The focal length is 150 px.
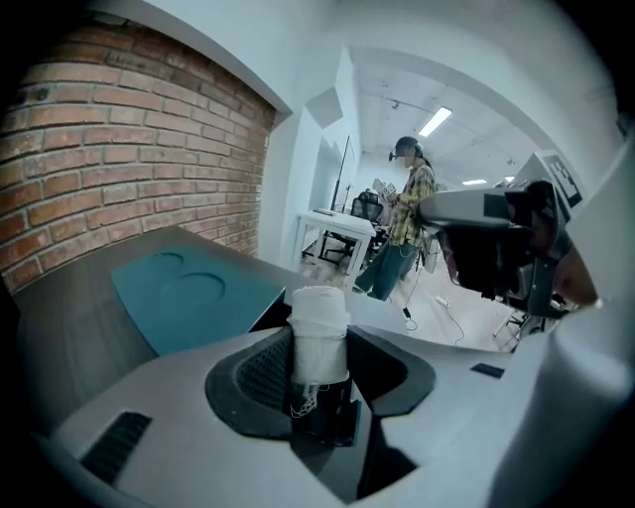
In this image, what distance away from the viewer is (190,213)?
514 millimetres

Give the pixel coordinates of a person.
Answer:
[403, 233]

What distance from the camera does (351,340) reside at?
90 millimetres

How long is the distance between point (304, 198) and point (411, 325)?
5.146ft

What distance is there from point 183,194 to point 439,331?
219.6 cm

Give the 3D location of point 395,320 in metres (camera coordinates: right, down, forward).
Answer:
(0.159, 0.140, 0.273)

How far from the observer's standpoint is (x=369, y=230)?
1087 mm

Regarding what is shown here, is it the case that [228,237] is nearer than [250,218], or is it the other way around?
[228,237]

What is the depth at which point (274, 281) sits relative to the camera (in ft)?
1.038

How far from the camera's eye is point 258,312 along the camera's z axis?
15.3 centimetres

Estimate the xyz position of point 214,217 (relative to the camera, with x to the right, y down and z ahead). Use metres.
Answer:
(-0.517, -0.177, 0.650)

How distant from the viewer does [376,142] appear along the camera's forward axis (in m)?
3.561

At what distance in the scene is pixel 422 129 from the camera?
89.95 inches

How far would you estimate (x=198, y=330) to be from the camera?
0.359 feet

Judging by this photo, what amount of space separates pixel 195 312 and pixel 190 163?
640 mm

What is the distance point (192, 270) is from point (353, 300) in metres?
0.305

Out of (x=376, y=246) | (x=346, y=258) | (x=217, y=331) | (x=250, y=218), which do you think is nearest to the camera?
(x=217, y=331)

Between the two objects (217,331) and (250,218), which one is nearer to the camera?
(217,331)
